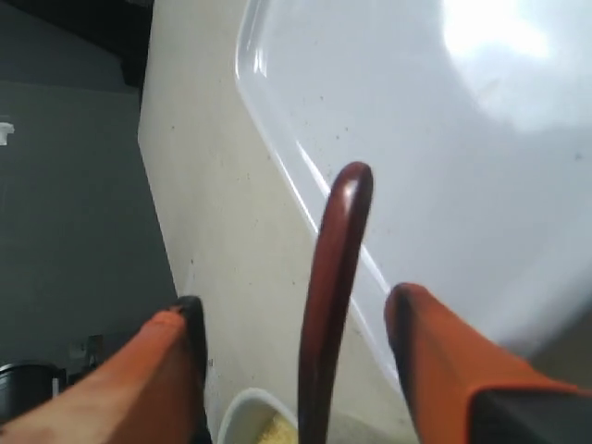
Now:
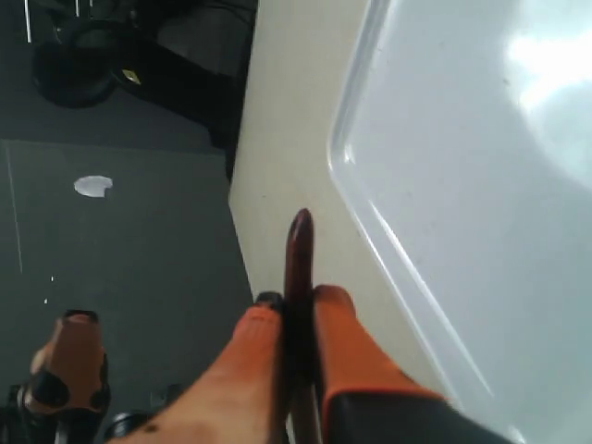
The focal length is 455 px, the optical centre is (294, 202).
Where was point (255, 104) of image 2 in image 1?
[162, 20]
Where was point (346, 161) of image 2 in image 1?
[256, 70]
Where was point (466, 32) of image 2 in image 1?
out of view
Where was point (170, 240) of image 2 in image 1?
[79, 187]
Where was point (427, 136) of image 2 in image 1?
[346, 23]
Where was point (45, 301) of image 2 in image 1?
out of view
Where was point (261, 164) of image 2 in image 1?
[169, 90]
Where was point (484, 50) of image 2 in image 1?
out of view
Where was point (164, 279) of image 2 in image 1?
[74, 229]
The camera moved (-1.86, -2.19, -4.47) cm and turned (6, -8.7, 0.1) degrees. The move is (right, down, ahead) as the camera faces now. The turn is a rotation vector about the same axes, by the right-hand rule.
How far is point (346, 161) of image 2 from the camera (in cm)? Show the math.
Same point in image 1: (256, 70)
Lens distortion: small
Corrected for the turn = (256, 70) rotated by (-6, 8.7, -0.1) degrees = (325, 121)
Shift in y = 121 - 161 = -40 px
Pixels from centre = 121 - 202 = -81 px
Depth = (focal length * move down - pixels from centre * move ahead) / shift = (455 * (-2.19) - (-81) * (-4.47)) / (-40) = (-996.45 - 362.07) / (-40) = -1358.52 / (-40) = 34.0 cm
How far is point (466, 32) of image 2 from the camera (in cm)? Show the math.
Same point in image 1: out of view, so can't triangulate
Depth by eye: about 22.2 cm
